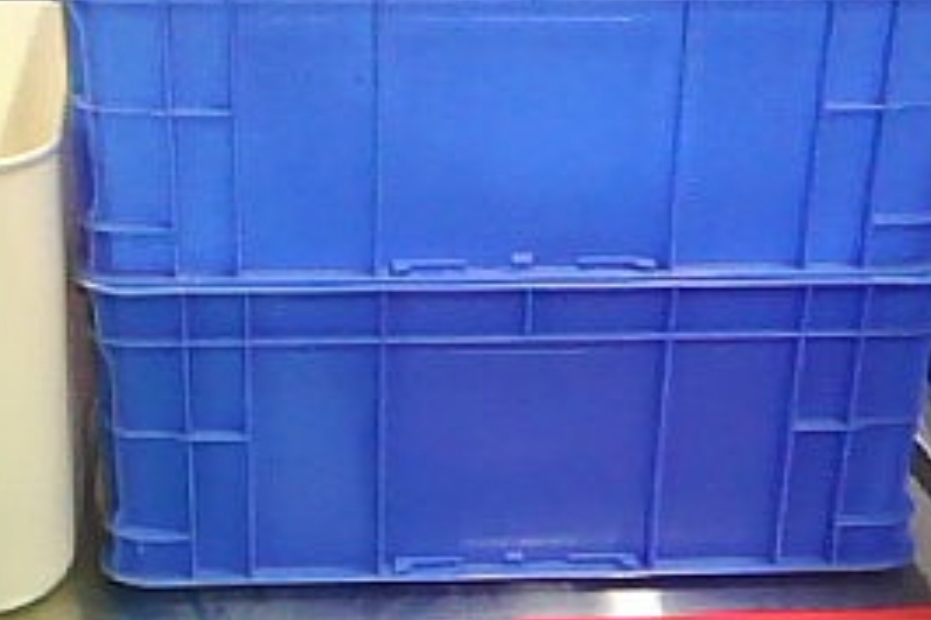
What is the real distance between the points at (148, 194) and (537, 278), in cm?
18.3
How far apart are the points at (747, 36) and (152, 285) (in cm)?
29.1
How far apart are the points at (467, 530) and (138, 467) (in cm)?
16.6
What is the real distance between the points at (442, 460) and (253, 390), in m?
0.10
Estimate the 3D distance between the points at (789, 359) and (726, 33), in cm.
15.9
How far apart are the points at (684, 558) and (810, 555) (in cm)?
6.4
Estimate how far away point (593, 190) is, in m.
0.79
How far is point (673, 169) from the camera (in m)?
0.79
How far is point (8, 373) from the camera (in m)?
0.78
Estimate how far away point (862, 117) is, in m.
0.79
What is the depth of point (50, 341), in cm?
79.4
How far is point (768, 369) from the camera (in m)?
0.83
